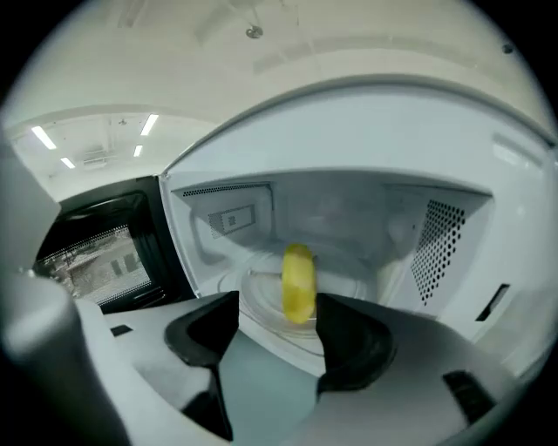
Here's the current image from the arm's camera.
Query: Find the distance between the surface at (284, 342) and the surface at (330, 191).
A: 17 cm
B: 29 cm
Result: B: 29 cm
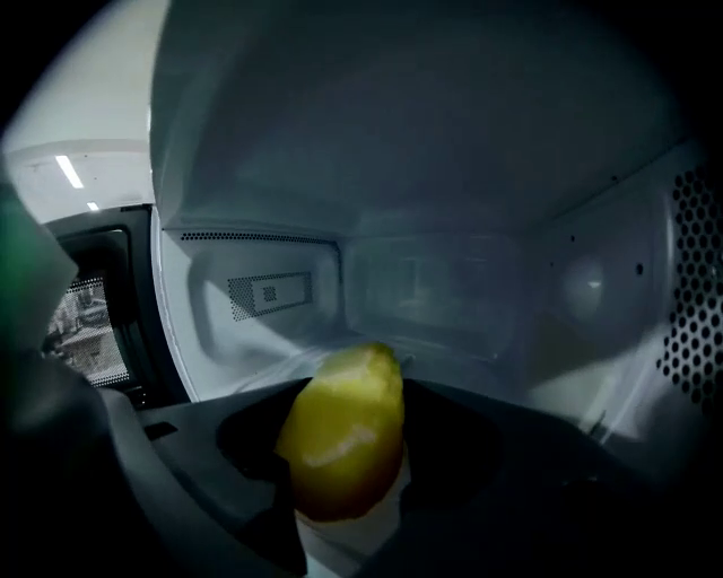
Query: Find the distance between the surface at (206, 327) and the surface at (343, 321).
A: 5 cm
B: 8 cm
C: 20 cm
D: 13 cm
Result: C: 20 cm
